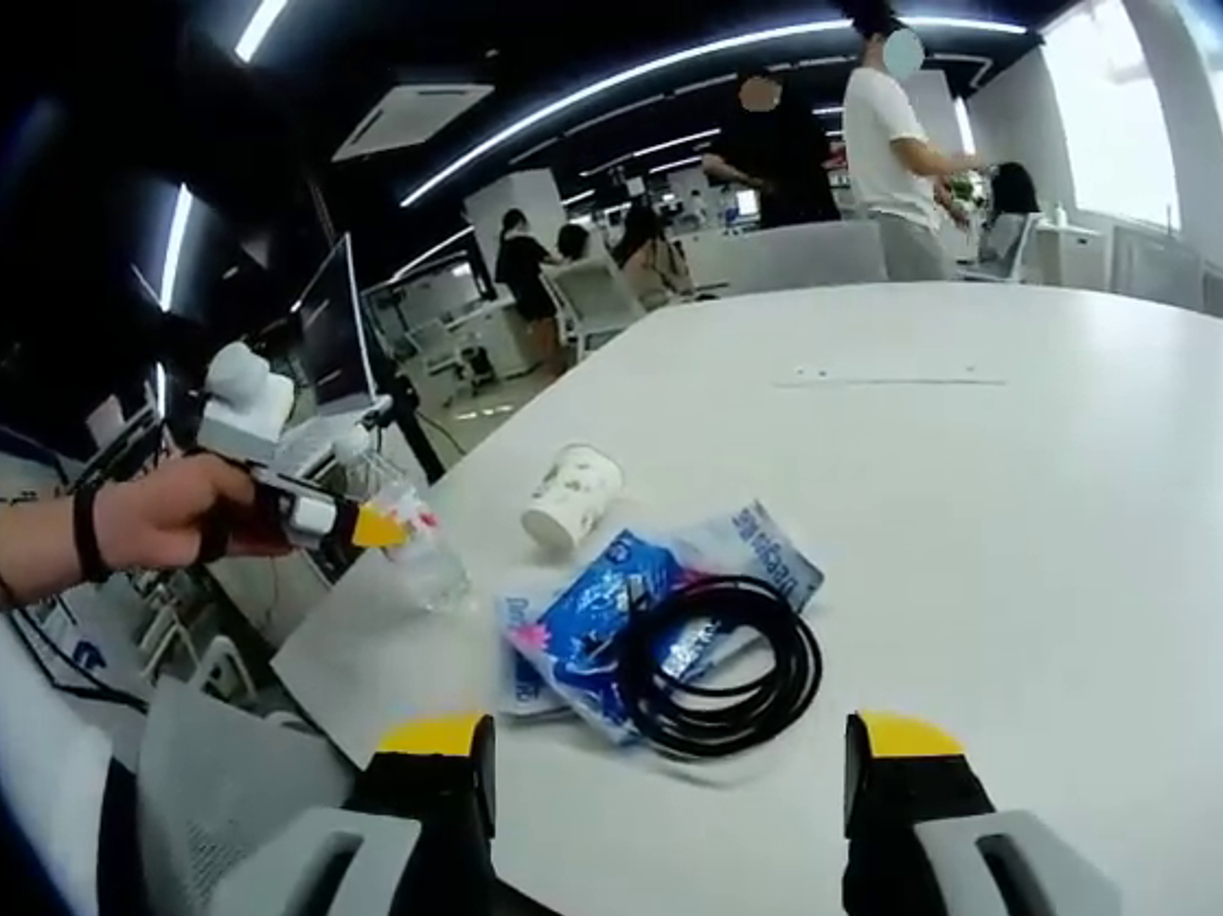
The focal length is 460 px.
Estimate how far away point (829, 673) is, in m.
0.235
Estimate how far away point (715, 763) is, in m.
0.212
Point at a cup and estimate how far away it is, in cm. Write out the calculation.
Location: (584, 481)
Opposite edges: (540, 545), (601, 454)
Apparent span = √((601 - 540)² + (545 - 454)²) = 110 px
Real span ≈ 9.5 cm
Depth = focal length × real span / apparent span = 460 × 9.5 / 110 = 39.7 cm
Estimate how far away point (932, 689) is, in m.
0.203
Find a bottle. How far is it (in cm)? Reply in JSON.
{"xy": [432, 575], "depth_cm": 34.5}
